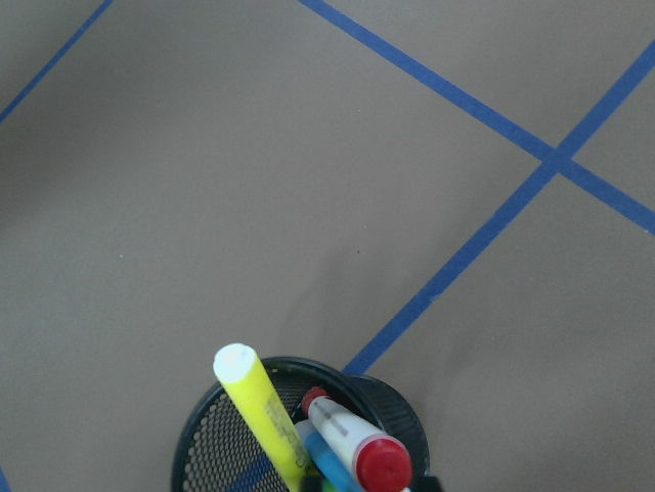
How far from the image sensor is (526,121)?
0.277m

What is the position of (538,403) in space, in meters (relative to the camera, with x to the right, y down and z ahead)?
(0.105, 0.079, 0.234)

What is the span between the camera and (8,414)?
1.119ft

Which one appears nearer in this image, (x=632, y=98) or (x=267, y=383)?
(x=267, y=383)

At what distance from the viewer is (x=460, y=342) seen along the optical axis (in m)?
0.255

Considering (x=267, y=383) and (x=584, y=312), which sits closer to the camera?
(x=267, y=383)

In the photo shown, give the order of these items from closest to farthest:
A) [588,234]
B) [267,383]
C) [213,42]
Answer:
[267,383] < [588,234] < [213,42]

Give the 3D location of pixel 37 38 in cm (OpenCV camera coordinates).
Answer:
(-28.3, -20.1, 45.8)

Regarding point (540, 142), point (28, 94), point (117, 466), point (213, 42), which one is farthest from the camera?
point (28, 94)

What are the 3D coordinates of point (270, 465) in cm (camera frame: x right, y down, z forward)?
(-3.0, 11.8, 25.0)

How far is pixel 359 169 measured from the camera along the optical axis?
0.303m

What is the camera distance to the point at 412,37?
1.045 feet

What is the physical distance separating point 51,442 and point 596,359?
0.343 meters

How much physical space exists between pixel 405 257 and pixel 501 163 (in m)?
0.078

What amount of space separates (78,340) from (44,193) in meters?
0.137

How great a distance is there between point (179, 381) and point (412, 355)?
0.151 metres

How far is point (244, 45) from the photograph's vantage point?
0.366 m

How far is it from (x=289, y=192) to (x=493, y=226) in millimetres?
132

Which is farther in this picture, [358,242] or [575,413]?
[358,242]

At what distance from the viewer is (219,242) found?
32.3 cm

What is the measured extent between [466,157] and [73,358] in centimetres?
30.1

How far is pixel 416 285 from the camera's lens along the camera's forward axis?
27.1cm

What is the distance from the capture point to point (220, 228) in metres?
0.326
